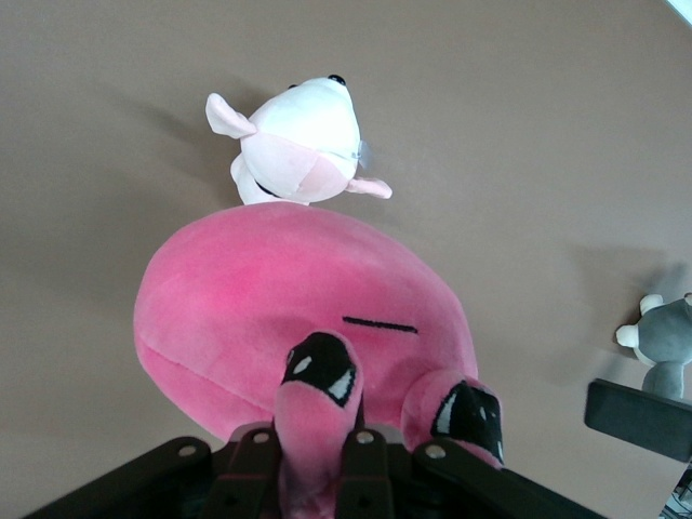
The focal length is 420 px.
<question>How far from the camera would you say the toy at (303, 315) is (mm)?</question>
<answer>about 175 mm</answer>
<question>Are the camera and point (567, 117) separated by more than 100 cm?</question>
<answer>nope</answer>
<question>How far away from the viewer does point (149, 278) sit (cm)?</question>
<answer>about 19.4 cm</answer>
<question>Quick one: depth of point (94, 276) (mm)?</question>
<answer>about 457 mm</answer>
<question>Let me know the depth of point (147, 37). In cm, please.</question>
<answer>about 41.8 cm</answer>
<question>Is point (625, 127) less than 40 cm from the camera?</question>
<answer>nope</answer>
